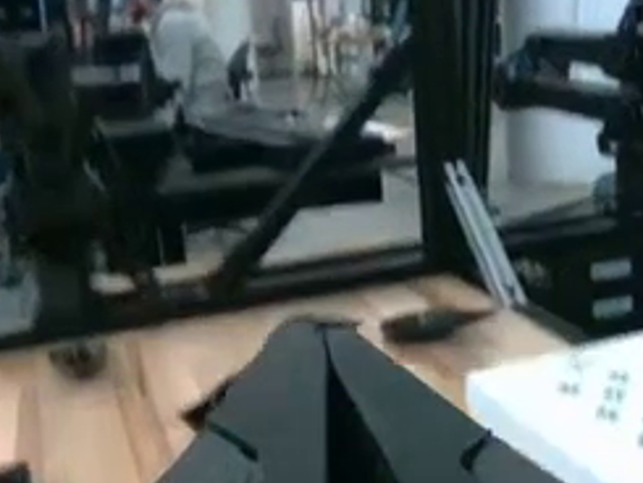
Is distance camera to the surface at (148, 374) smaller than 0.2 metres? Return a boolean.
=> False
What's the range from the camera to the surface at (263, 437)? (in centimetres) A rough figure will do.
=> 7
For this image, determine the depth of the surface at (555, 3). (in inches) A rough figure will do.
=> 126
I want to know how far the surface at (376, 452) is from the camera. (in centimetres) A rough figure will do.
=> 8
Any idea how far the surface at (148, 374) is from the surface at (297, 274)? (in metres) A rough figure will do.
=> 0.16
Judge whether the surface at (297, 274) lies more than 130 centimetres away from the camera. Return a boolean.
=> False
